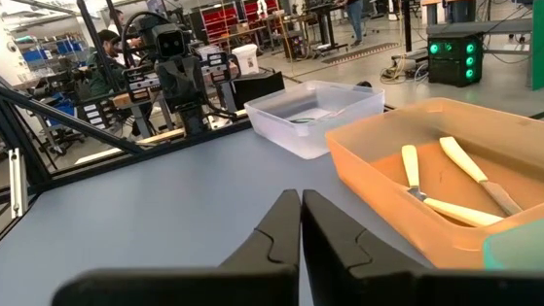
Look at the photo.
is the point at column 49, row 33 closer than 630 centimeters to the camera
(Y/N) Y
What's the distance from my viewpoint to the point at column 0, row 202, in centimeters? It's about 66.2 centimeters away.
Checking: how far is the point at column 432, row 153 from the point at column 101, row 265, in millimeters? Roughly 466 millimeters in a straight line.
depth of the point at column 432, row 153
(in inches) Somewhere near 17.7 inches.
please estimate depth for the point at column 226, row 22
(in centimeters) 399.7 centimeters from the camera.
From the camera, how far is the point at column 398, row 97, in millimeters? Its depth is about 3191 millimeters.
